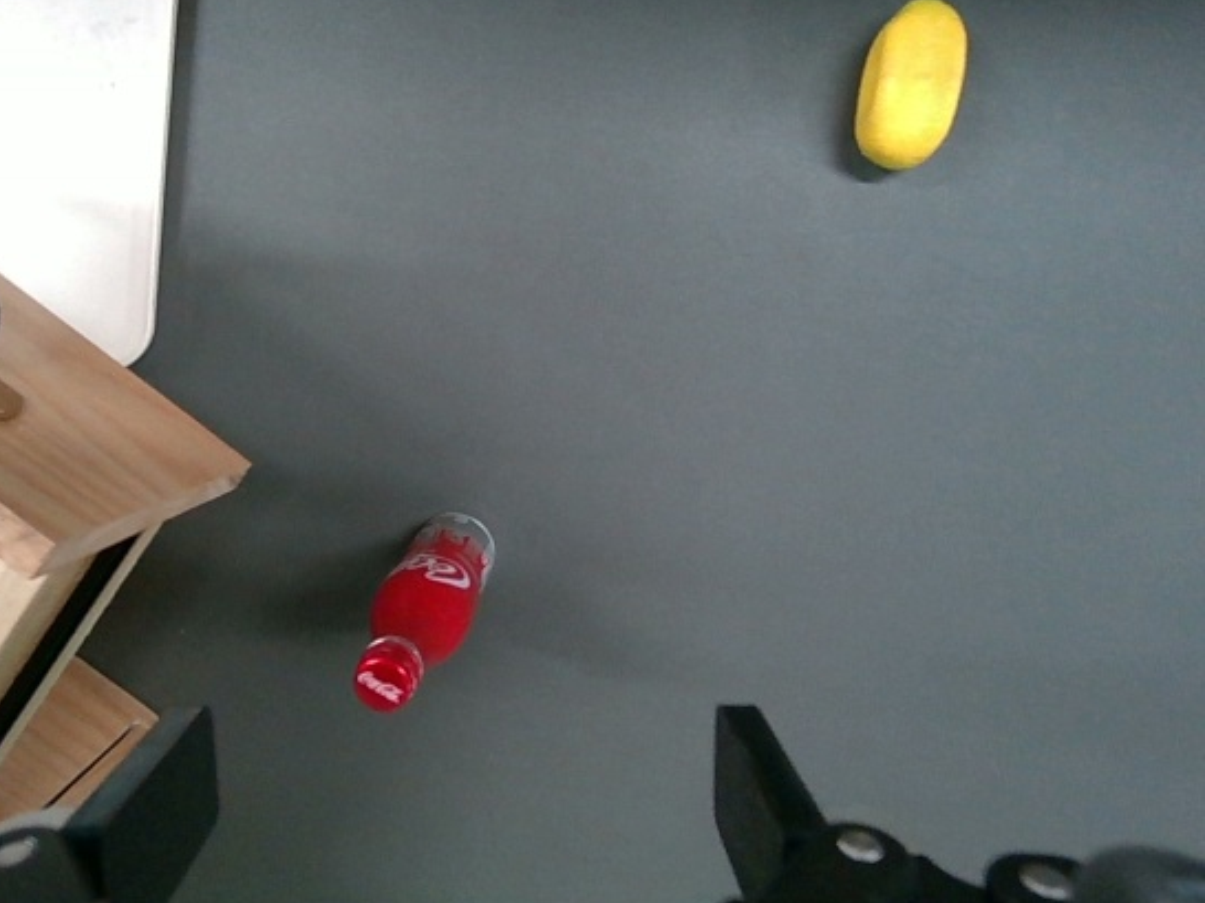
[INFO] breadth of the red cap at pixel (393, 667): 3 centimetres
